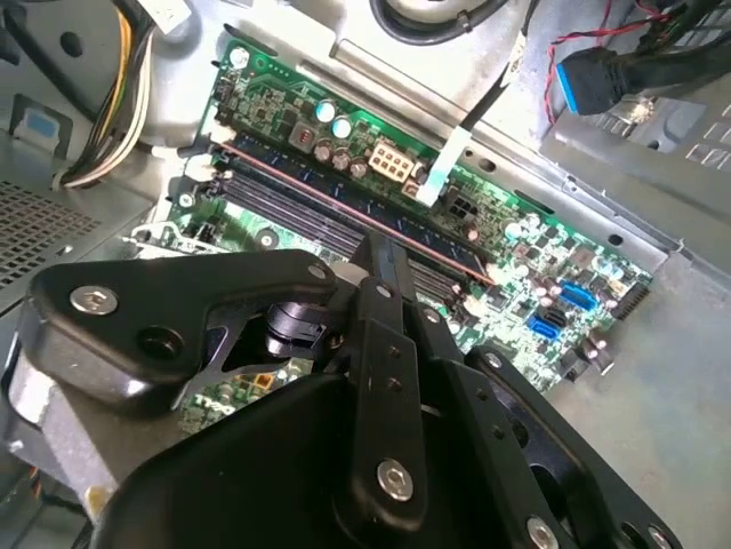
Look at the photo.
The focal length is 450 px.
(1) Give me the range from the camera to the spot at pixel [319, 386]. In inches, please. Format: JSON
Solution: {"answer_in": 3.3}
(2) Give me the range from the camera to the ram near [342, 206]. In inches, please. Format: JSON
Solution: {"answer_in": 7.8}
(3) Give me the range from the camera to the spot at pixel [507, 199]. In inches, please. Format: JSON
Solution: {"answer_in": 8.9}
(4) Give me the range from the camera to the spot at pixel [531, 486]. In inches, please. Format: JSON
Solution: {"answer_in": 2.9}
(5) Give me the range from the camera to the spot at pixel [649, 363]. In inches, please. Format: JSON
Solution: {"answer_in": 9.0}
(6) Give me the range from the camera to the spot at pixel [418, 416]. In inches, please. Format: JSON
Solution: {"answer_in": 3.0}
